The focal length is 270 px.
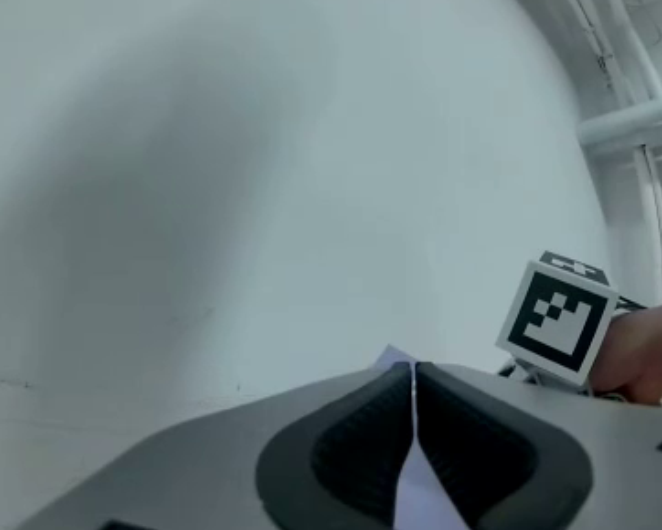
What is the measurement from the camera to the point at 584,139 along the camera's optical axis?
95.1 cm

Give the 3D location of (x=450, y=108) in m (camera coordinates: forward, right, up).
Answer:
(0.503, 0.249, 0.344)

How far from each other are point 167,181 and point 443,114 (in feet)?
1.67

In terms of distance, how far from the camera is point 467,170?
0.51 meters

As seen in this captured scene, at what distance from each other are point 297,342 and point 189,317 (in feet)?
0.41

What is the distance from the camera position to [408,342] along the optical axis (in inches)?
16.55

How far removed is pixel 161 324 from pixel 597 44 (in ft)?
7.22

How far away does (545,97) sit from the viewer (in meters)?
0.77

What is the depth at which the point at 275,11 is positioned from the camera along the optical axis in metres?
0.34

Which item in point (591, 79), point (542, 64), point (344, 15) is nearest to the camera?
point (344, 15)

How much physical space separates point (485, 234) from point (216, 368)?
0.54 meters

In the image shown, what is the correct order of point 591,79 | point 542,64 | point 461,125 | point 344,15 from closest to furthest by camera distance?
1. point 344,15
2. point 461,125
3. point 542,64
4. point 591,79

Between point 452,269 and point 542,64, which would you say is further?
point 542,64

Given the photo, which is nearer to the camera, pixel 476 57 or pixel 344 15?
pixel 344 15

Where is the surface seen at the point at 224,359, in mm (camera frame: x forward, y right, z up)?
(310, -120, -104)

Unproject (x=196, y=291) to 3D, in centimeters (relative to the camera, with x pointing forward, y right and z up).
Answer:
(30.3, -14.6, -3.0)

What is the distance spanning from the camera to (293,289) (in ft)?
1.15

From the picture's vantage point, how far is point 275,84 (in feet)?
1.13

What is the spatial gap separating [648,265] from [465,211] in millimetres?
1477

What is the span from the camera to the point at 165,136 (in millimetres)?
289

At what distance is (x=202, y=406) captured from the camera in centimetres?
29.6

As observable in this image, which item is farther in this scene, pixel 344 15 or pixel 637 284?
pixel 637 284

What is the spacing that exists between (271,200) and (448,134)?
0.40m
